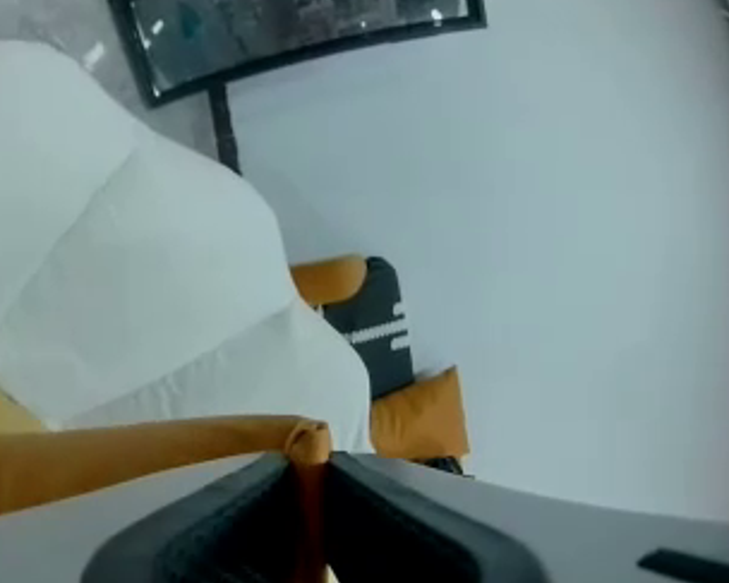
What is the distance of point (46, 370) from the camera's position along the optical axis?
0.28 meters

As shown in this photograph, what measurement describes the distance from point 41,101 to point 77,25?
0.84m

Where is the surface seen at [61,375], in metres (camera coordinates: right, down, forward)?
(-0.301, 0.090, 0.287)

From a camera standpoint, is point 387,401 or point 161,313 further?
point 387,401

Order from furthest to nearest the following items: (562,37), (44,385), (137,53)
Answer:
(562,37) > (137,53) > (44,385)

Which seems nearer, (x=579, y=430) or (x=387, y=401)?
(x=387, y=401)

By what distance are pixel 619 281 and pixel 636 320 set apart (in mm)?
197

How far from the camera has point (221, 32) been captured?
33.78 inches

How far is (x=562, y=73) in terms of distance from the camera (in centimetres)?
134.8

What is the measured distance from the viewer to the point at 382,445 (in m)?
1.26

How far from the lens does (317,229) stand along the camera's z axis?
146.1 cm

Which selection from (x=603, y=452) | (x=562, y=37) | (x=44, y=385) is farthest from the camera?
(x=603, y=452)

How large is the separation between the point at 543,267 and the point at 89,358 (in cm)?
154.0

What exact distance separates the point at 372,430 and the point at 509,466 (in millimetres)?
750

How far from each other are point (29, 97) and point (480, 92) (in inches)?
61.19

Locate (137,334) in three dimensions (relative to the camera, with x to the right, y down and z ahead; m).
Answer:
(-0.224, 0.046, 0.319)

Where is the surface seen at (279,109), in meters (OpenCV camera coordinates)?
(-0.347, -0.779, 1.406)

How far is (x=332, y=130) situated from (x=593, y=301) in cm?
130.9

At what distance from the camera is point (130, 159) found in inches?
10.81

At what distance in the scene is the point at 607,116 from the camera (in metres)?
1.37

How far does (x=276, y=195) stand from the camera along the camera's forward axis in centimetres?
145.2

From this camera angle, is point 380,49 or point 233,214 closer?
point 233,214

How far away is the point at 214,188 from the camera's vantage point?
0.34 meters
